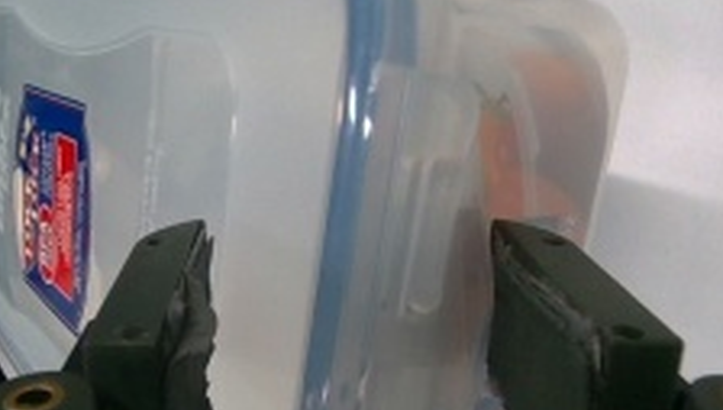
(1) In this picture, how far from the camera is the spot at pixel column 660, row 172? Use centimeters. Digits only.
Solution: 16.1
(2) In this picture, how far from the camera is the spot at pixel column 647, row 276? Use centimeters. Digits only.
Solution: 15.3
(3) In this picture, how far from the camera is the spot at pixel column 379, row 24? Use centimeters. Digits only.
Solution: 8.0
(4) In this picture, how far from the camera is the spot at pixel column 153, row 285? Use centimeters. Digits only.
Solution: 7.9
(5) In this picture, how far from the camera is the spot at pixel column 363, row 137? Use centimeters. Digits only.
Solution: 8.2
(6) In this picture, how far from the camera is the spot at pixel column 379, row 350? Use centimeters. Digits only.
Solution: 9.1
